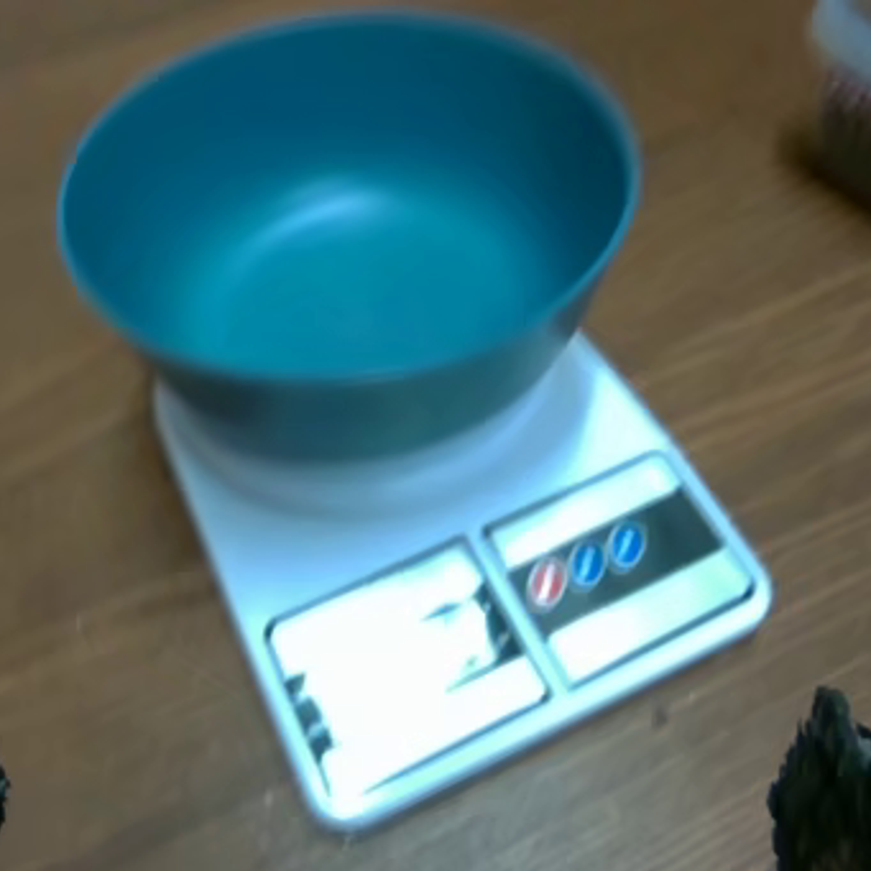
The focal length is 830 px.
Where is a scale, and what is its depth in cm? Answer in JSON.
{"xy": [486, 578], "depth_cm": 25.6}
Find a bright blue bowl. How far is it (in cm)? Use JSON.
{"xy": [348, 203], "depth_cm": 32.1}
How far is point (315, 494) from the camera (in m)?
0.26
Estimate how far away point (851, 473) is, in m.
0.29
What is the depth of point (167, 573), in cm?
28.5
